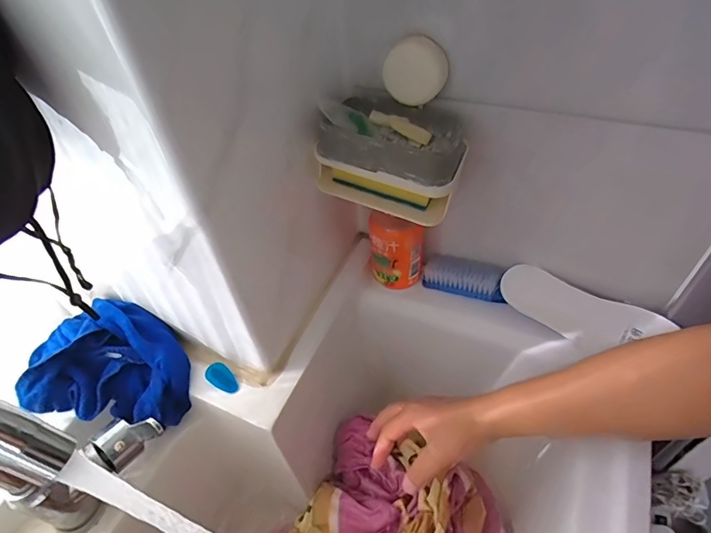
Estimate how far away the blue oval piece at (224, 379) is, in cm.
44.9
